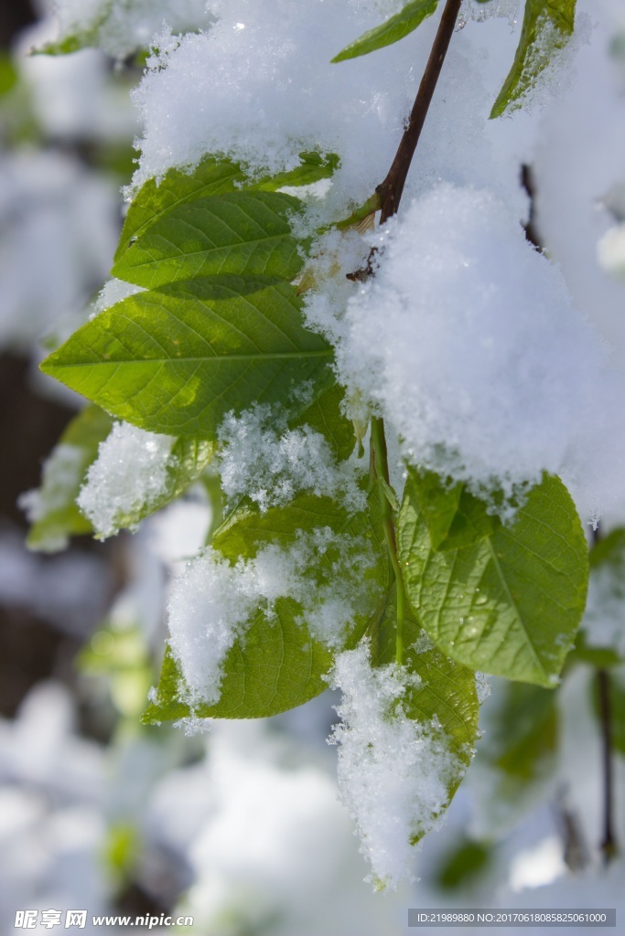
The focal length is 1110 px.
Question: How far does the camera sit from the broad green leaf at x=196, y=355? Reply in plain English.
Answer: The broad green leaf at x=196, y=355 sits 0.23 m from the camera.

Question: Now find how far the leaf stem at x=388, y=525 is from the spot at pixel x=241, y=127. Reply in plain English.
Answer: The 3D distance between the spot at pixel x=241, y=127 and the leaf stem at x=388, y=525 comes to 0.09 m.

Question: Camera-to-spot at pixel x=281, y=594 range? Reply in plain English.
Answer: From the lens, the spot at pixel x=281, y=594 is about 0.24 m away.

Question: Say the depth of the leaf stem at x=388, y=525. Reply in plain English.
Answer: In camera coordinates, the leaf stem at x=388, y=525 has a depth of 0.24 m.

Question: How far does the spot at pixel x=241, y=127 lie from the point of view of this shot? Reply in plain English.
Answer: In camera coordinates, the spot at pixel x=241, y=127 has a depth of 0.24 m.

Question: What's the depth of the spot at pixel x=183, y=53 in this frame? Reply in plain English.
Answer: The camera is separated from the spot at pixel x=183, y=53 by 0.25 m.

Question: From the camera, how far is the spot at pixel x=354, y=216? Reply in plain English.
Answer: From the viewpoint of this photo, the spot at pixel x=354, y=216 is 0.23 m away.

